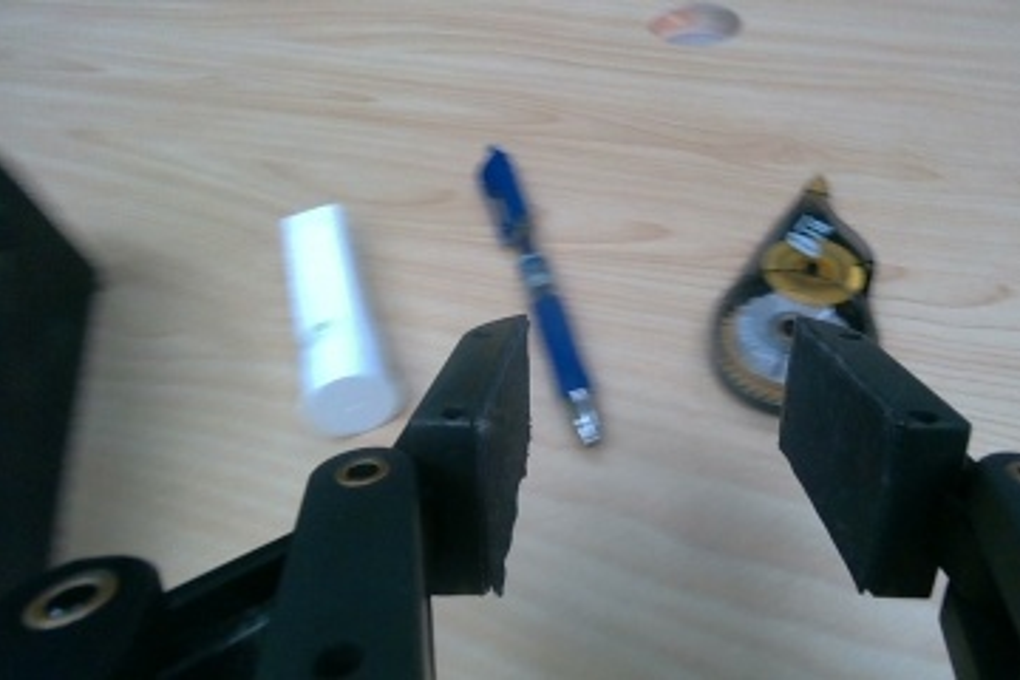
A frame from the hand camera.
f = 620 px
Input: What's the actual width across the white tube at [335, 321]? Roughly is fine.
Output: Maybe 2 centimetres.
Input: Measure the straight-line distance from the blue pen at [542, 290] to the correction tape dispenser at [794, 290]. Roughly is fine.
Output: It comes to 8 centimetres.
